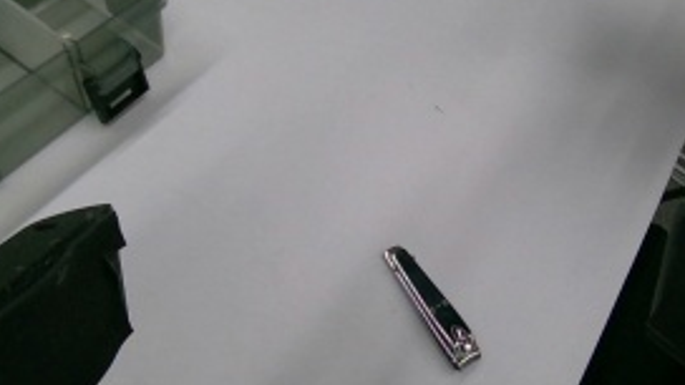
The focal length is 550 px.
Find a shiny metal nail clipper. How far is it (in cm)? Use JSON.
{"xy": [447, 323], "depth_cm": 22.1}
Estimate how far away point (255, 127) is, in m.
0.254
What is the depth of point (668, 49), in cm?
34.9
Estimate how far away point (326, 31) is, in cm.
29.2
